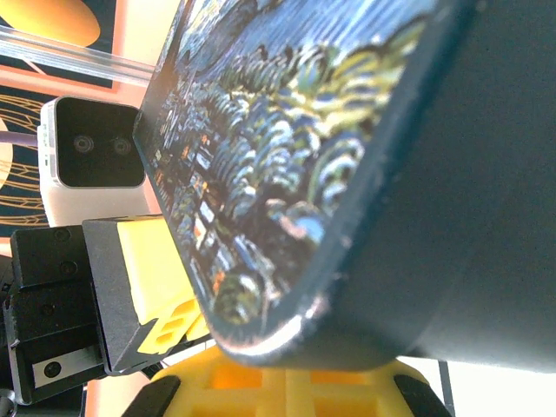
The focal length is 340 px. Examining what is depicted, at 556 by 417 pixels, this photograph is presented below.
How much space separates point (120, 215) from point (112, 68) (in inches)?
29.05

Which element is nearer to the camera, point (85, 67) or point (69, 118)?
point (69, 118)

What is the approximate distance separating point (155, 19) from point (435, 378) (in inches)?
29.93

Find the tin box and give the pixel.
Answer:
(287,148)

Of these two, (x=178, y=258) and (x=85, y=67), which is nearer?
(x=178, y=258)

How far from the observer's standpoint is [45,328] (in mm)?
135

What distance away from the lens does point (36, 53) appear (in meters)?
0.706

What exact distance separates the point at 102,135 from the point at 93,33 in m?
0.693

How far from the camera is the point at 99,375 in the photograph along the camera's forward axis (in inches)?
5.84

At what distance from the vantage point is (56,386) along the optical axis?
13.8 centimetres

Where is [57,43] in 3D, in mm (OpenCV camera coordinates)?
(-464, -355, 717)

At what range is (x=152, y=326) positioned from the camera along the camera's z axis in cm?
11.2

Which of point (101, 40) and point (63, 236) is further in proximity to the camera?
point (101, 40)

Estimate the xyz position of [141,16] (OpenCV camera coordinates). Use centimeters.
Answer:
(-26.6, -38.0, 66.1)

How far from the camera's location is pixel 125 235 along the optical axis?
0.367 ft

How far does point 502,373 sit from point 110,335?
13.1 centimetres

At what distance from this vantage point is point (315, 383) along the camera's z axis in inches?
2.41

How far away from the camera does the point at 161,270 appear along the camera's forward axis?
0.358ft
